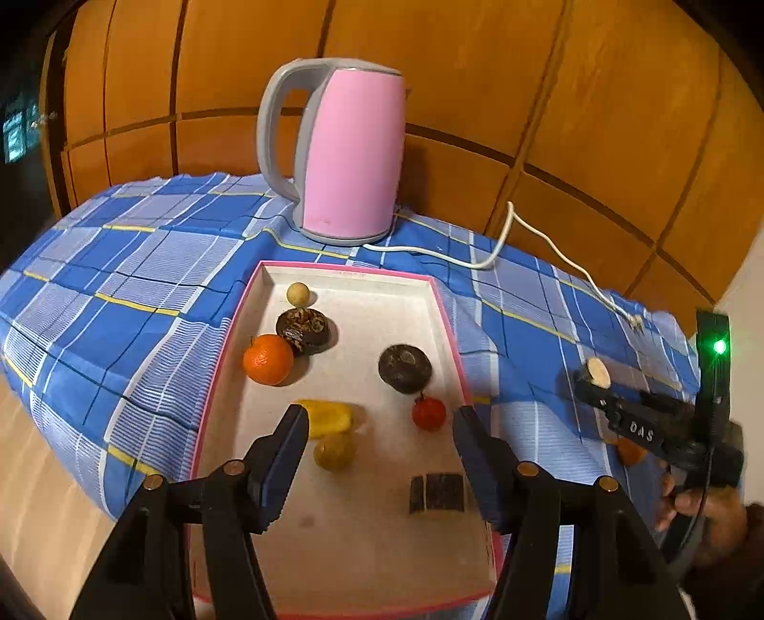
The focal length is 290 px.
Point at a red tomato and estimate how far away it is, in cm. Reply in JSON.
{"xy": [428, 414], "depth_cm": 20.6}
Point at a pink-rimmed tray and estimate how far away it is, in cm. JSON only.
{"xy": [346, 550], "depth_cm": 14.7}
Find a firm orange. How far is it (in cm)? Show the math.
Location: (269, 358)
Endpoints: (257, 382), (280, 336)
Size in pixels = sqrt((280 - 257)^2 + (382 - 336)^2) = 51 px
True size ≈ 3.9 cm
Depth = focal length * true size / size in pixels = 290 * 3.9 / 51 = 22.2 cm
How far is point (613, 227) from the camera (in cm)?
42.2
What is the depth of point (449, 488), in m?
0.156
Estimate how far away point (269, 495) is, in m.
0.068
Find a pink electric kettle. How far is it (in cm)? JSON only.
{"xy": [348, 153], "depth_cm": 28.9}
